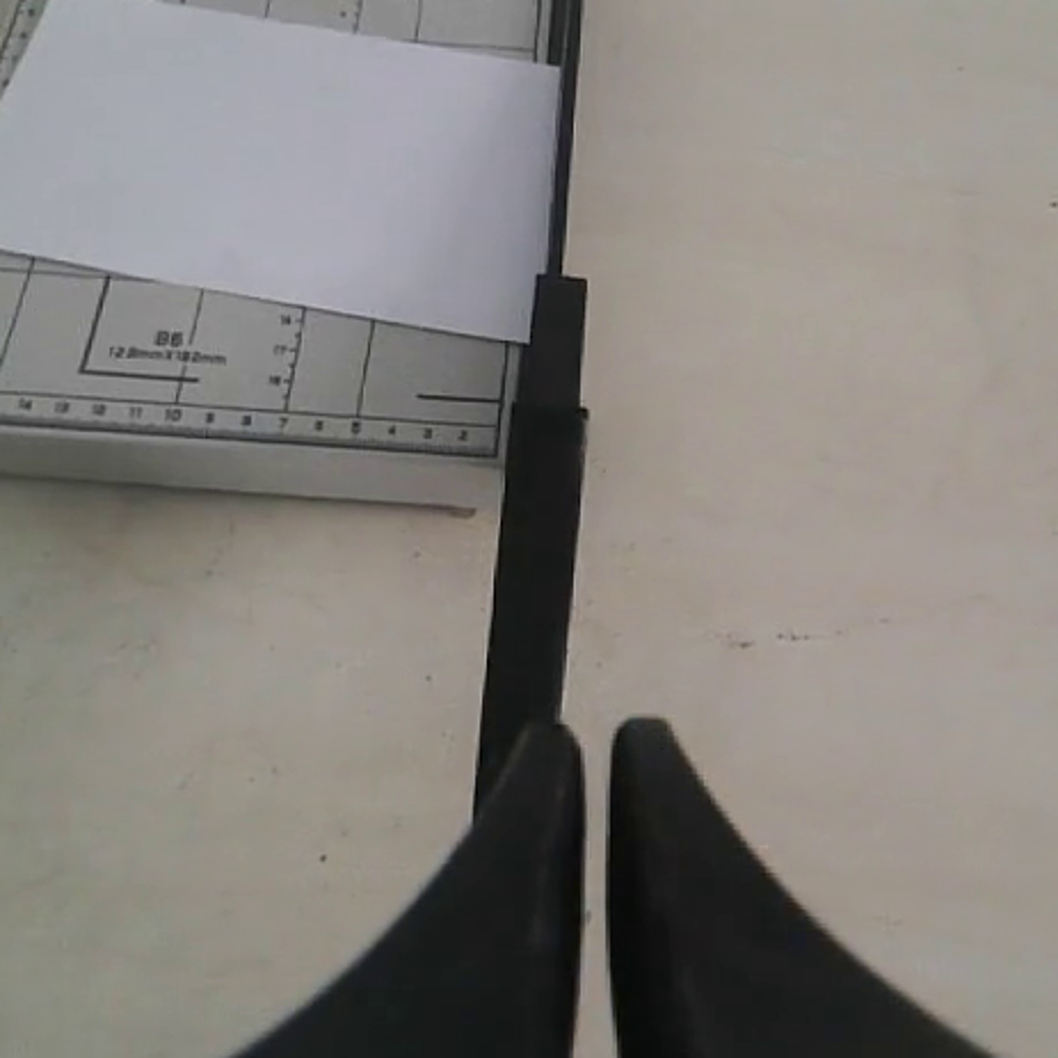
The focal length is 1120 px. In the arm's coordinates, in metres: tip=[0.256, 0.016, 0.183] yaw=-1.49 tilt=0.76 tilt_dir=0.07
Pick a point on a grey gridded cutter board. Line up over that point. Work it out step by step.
Grey gridded cutter board: pixel (35, 366)
Spot straight below the gripper: (570, 910)
Error right in the image ≈ -0.156 m
Error up in the image ≈ 0.142 m
Image right, in the arm's axes = (cos(yaw), sin(yaw)) = (cos(-1.49), sin(-1.49)) = (0.081, -0.997)
Image up, in the arm's axes = (-sin(yaw), cos(yaw)) = (0.997, 0.081)
Move = error right × image right + error up × image up = -0.156 × (0.081, -0.997) + 0.142 × (0.997, 0.081) = (0.129, 0.167) m
Goal = tip + move = (0.256, 0.016) + (0.129, 0.167) = (0.385, 0.183) m
Length of the move = √(0.129² + 0.167²) = 0.211 m
Lined up to begin with (within 0.02 m)? 0.211 ≥ 0.02, so no
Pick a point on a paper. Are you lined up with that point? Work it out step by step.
Paper: pixel (165, 142)
Spot straight below the gripper: (570, 910)
Error right in the image ≈ -0.134 m
Error up in the image ≈ 0.226 m
Image right, in the arm's axes = (cos(yaw), sin(yaw)) = (cos(-1.49), sin(-1.49)) = (0.081, -0.997)
Image up, in the arm's axes = (-sin(yaw), cos(yaw)) = (0.997, 0.081)
Move = error right × image right + error up × image up = -0.134 × (0.081, -0.997) + 0.226 × (0.997, 0.081) = (0.214, 0.152) m
Goal = tip + move = (0.256, 0.016) + (0.214, 0.152) = (0.470, 0.168) m
Length of the move = √(0.214² + 0.152²) = 0.262 m
Lined up (within 0.02 m)? 0.262 ≥ 0.02, so no
